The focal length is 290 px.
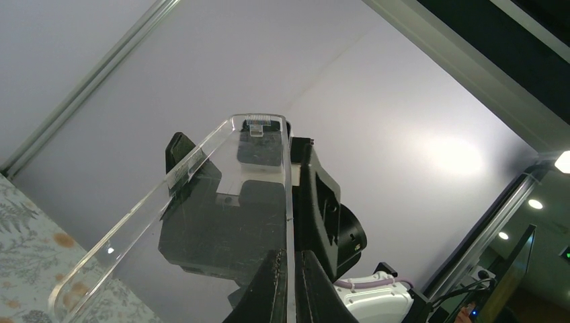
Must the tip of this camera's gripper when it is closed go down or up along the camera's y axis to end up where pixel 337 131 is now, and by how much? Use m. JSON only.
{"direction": "up", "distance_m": 0.111}

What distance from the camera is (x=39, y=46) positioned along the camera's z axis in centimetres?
60.4

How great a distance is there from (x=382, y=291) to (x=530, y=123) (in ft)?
7.315

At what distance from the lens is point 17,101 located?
645 mm

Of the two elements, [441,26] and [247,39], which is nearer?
[247,39]

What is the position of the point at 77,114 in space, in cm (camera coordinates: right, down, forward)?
(-54.6, -12.2, 75.4)

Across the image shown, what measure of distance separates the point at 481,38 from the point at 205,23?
1977 mm

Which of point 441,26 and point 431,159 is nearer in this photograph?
point 431,159

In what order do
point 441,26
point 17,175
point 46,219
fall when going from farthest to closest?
point 441,26 > point 17,175 > point 46,219

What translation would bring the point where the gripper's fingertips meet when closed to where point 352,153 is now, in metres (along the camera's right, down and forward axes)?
(0.172, -0.054, 0.668)

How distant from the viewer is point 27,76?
62.6cm

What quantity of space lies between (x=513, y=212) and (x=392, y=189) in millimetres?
323

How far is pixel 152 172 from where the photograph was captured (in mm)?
750

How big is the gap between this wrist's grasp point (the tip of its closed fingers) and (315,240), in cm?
5.9

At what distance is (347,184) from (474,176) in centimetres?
34.0

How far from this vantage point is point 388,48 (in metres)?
0.782

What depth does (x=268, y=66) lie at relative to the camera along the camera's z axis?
774 millimetres

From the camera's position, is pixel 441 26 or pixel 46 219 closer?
pixel 46 219

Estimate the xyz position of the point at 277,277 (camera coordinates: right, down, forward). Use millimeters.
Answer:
(-2, 29, 73)

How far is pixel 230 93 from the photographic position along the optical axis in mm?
768

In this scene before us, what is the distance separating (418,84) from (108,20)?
2.601 feet

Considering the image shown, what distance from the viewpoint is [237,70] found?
771mm

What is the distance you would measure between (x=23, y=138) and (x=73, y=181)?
154 millimetres

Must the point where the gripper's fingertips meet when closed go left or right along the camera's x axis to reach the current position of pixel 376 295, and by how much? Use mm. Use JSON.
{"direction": "right", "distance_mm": 115}

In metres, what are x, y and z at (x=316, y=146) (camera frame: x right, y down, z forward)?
(0.079, -0.037, 0.763)

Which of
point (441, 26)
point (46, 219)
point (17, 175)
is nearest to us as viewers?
point (46, 219)

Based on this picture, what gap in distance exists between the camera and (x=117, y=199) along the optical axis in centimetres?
74.2
